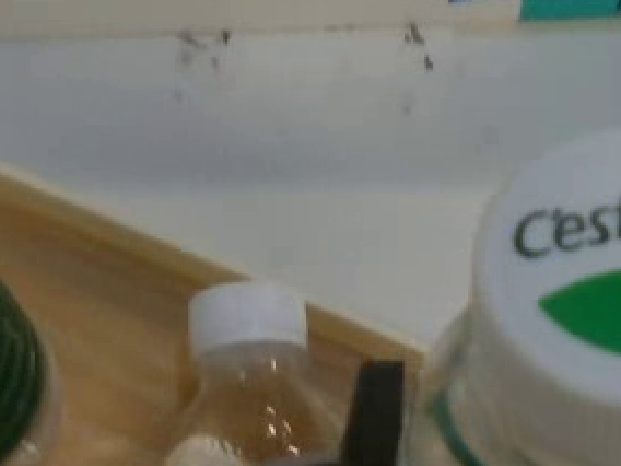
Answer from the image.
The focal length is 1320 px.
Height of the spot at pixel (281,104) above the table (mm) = 0
